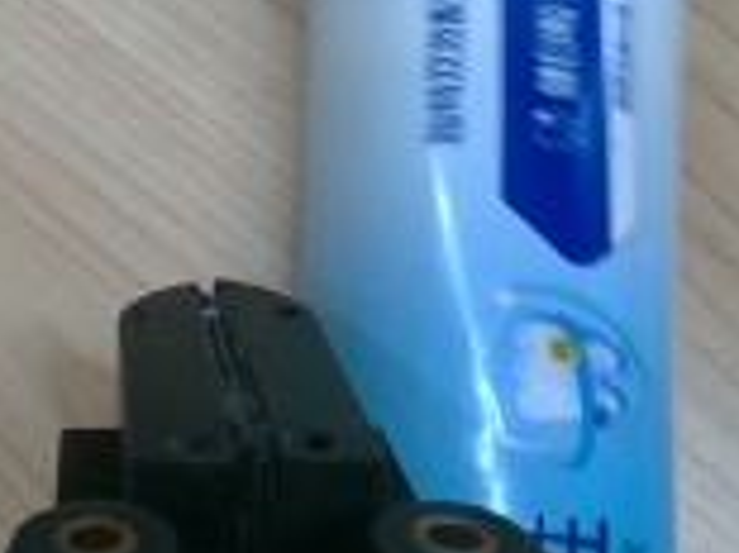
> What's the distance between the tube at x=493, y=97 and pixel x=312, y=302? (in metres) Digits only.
0.031
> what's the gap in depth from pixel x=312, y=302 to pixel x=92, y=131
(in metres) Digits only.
0.029
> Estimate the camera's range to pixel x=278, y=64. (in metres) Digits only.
0.145
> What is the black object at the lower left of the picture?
It is the robot's gripper, with its two jaws closed together.
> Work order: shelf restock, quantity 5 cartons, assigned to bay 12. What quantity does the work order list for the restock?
5 cartons
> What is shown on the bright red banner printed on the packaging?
The banner is dark blue, not red, and it has pale lettering on it.
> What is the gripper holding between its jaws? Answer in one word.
Nothing
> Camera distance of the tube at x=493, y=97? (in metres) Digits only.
0.122
